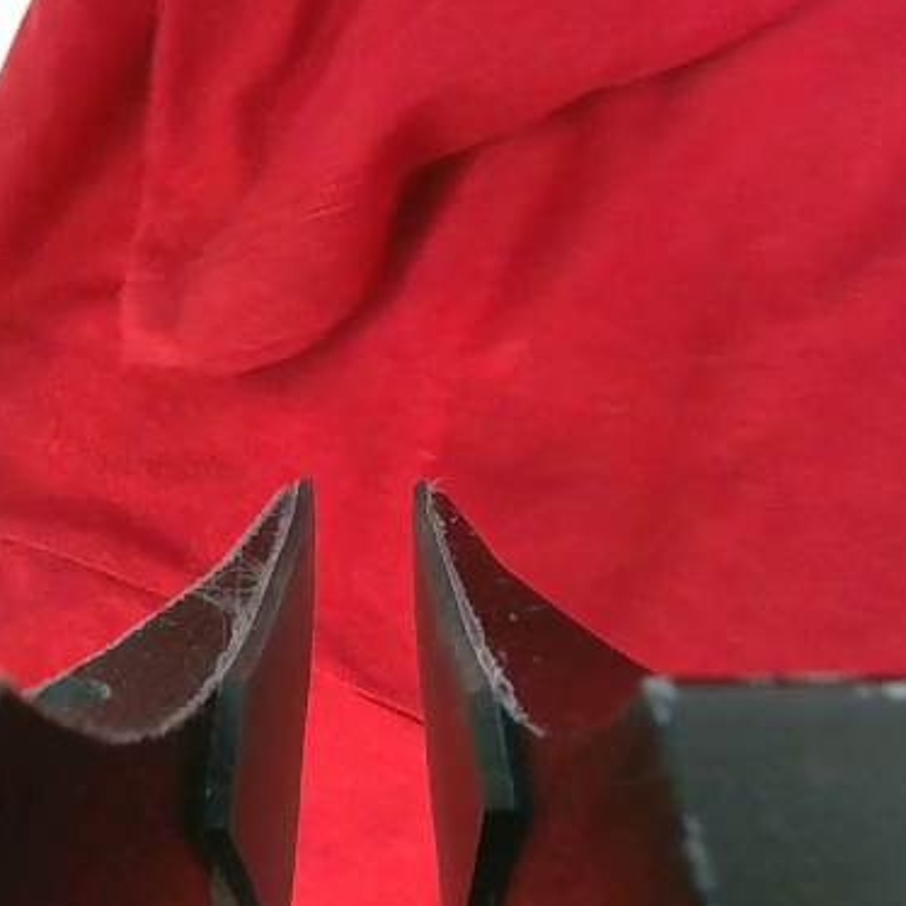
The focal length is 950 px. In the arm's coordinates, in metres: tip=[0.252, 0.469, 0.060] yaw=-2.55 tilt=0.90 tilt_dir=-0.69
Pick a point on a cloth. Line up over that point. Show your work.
Cloth: at (655, 173)
Spot straight below the gripper: (431, 483)
Offset right in the picture ≈ 0.043 m
Offset up in the picture ≈ 0.057 m
Picture right, in the arm's axes = (cos(yaw), sin(yaw)) = (cos(-2.55), sin(-2.55)) = (-0.830, -0.558)
Picture up, in the arm's axes = (-sin(yaw), cos(yaw)) = (0.558, -0.830)
Move = offset right * picture right + offset up * picture up = 0.043 * (-0.830, -0.558) + 0.057 * (0.558, -0.830) = (-0.004, -0.071) m
Goal = tip + move = (0.252, 0.469) + (-0.004, -0.071) = (0.248, 0.398) m
Length of the move = sqrt((-0.004)^2 + (-0.071)^2) = 0.071 m
Lined up before moving (within 0.02 m)? 0.071 >= 0.02, so no
